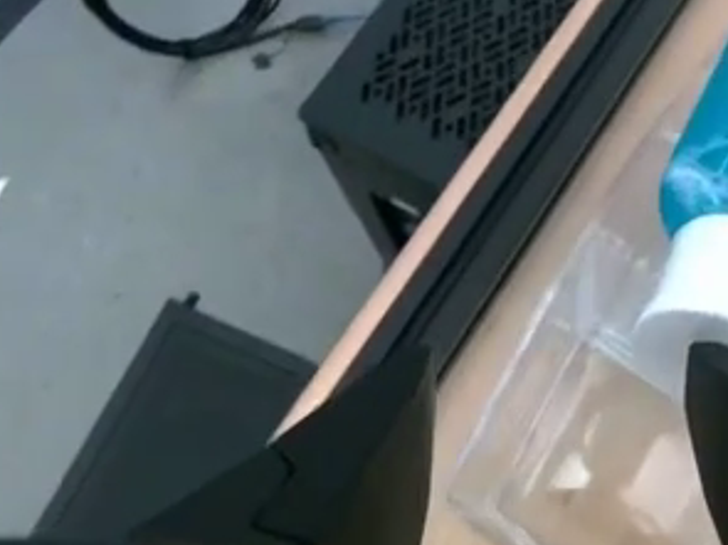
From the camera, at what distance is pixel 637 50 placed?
22.9cm

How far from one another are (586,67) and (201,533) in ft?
0.665

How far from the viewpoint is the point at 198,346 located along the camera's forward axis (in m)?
0.614

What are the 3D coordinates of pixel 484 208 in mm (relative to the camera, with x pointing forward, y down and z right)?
(220, -18, 34)

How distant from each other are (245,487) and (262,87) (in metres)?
1.233

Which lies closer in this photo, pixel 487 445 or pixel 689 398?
pixel 689 398

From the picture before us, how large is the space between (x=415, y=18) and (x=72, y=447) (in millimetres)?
814

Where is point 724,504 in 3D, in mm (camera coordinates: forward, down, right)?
(89, 27, 42)

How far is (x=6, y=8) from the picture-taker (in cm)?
141.1

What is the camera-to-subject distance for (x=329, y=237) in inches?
45.33

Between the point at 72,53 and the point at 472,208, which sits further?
the point at 72,53

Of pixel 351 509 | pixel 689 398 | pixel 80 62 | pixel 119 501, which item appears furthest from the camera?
pixel 80 62

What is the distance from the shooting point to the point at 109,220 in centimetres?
124.0

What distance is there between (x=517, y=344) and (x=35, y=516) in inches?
41.65

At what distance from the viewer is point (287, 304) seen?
3.721 feet

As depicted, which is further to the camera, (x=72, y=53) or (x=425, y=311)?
(x=72, y=53)

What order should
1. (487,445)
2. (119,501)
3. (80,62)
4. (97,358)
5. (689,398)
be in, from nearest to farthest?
1. (689,398)
2. (487,445)
3. (119,501)
4. (97,358)
5. (80,62)

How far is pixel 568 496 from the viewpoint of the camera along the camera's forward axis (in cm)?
20.2

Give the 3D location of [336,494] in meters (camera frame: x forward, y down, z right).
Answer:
(0.066, 0.018, -0.002)

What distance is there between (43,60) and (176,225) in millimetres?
399

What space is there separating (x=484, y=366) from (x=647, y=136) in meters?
0.083

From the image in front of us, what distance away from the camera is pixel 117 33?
4.128ft

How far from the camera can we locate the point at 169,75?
130.1 centimetres
